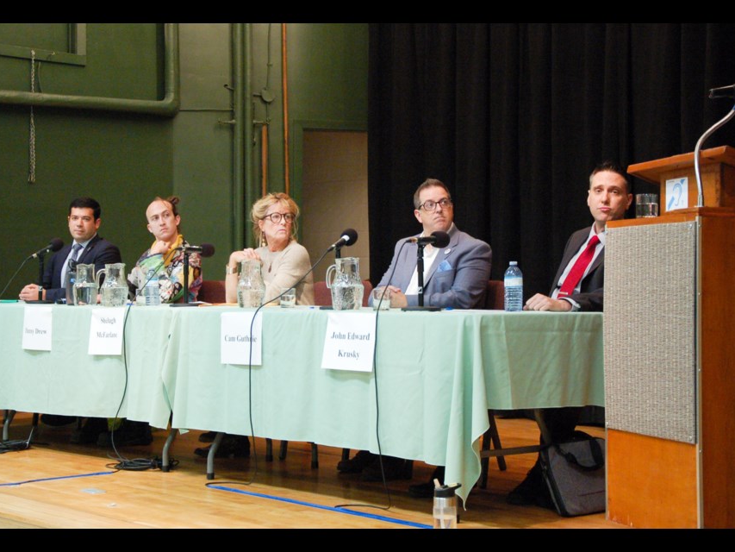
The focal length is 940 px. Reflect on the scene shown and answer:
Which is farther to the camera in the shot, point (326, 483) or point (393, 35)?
point (393, 35)

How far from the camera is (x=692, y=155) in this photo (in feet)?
8.14

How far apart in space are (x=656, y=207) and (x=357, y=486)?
142 cm

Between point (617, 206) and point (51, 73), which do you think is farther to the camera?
point (51, 73)

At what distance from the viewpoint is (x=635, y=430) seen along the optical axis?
101 inches

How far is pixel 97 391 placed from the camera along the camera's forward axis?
3618mm

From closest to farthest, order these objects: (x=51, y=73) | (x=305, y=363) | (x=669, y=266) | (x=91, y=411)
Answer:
(x=669, y=266), (x=305, y=363), (x=91, y=411), (x=51, y=73)

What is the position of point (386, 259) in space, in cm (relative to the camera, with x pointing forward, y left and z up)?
(639, -13, 11)

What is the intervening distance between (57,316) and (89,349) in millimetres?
238

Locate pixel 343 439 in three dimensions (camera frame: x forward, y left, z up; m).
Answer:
(2.89, 0.07, -0.50)

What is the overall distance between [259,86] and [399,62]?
1.03 m

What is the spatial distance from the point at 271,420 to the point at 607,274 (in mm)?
1184

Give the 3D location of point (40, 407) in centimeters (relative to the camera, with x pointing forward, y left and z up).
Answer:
(380, 132, -53)

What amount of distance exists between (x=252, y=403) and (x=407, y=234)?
10.7ft

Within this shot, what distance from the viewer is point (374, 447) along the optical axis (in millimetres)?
2787

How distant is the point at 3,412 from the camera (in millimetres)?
5325

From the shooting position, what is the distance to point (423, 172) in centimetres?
625

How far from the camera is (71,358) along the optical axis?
3.72 meters

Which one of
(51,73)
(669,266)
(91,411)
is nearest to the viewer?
(669,266)

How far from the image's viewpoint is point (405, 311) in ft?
9.35

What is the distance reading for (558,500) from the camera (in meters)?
2.82

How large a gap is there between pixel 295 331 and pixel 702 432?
4.26ft

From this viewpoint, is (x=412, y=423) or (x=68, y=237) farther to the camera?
(x=68, y=237)
